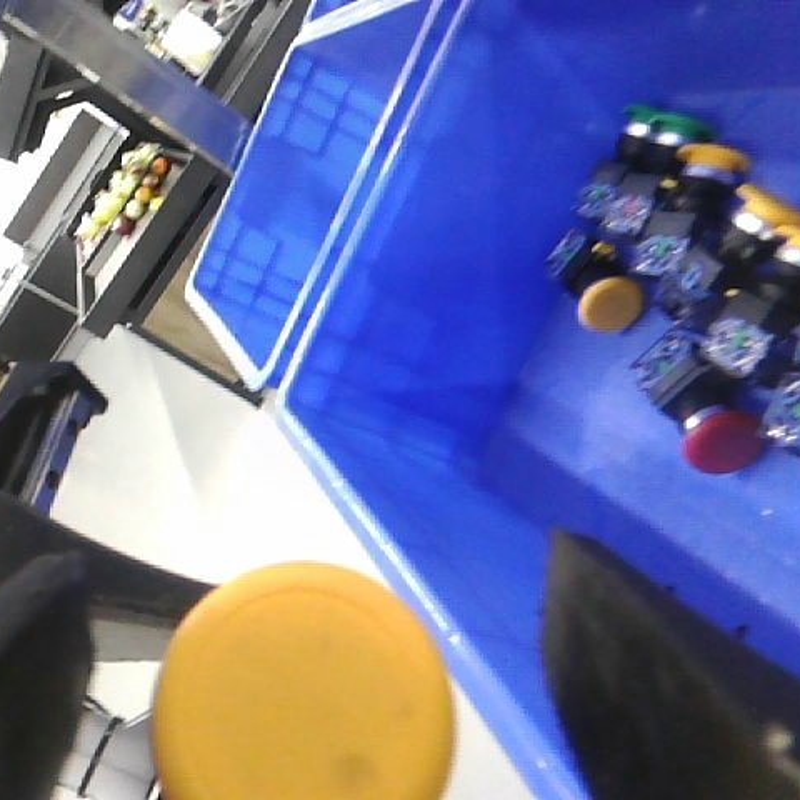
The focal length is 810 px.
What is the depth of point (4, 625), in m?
0.09
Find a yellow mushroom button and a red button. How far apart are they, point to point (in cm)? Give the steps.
Yellow mushroom button: pixel (305, 690), depth ≈ 10.3 cm
Red button: pixel (724, 442), depth ≈ 40.6 cm
Offset in the image plane ≈ 20.5 cm
Depth offset = 40.6 - 10.3 = 30.3 cm
Straight-line distance = √(offset in the image plane² + depth offset²) = √(20.5² + 30.3²) = 36.6 cm
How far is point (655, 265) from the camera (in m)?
0.48
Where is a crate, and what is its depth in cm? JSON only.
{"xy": [467, 424], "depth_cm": 59.7}
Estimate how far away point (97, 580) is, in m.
0.17
